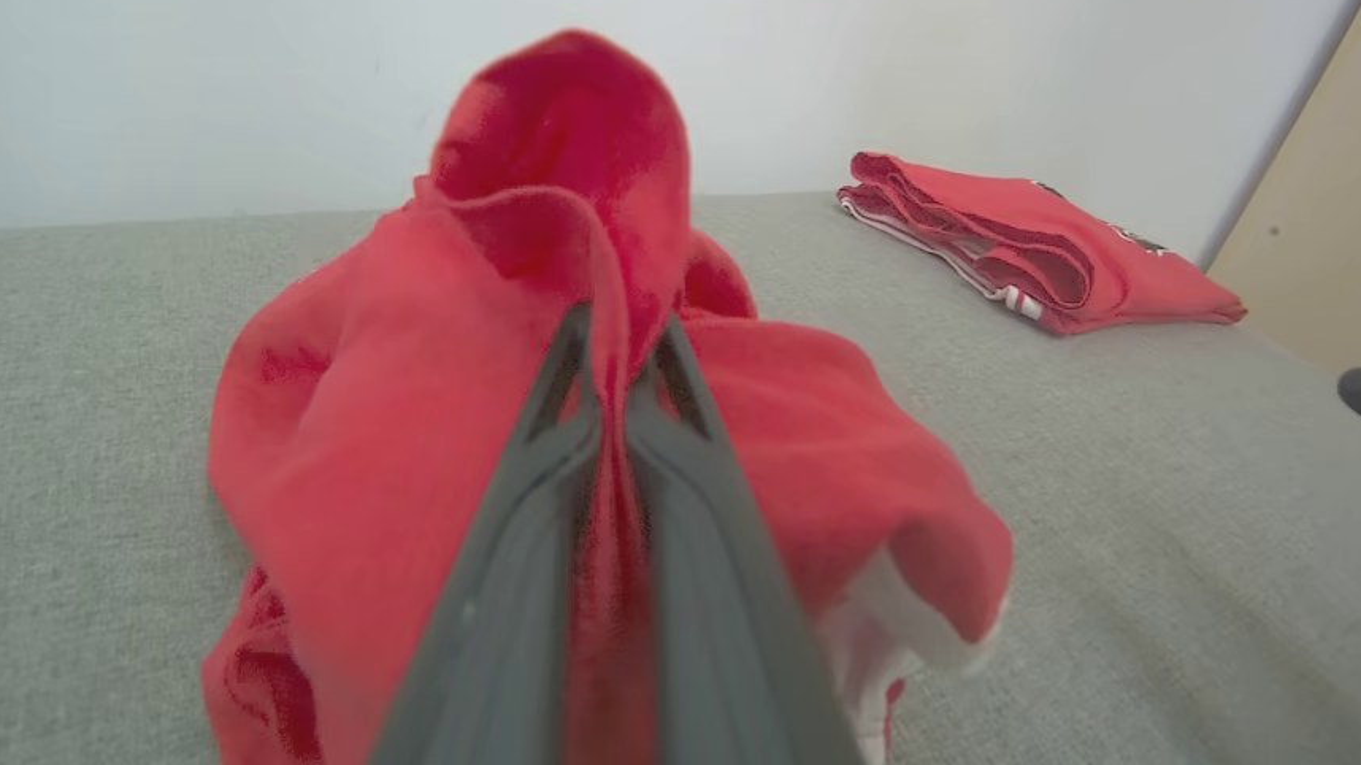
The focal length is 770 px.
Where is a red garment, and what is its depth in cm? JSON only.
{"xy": [1079, 275], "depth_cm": 37.7}
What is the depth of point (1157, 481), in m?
0.301
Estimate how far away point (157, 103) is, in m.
0.465
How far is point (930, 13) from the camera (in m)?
0.699
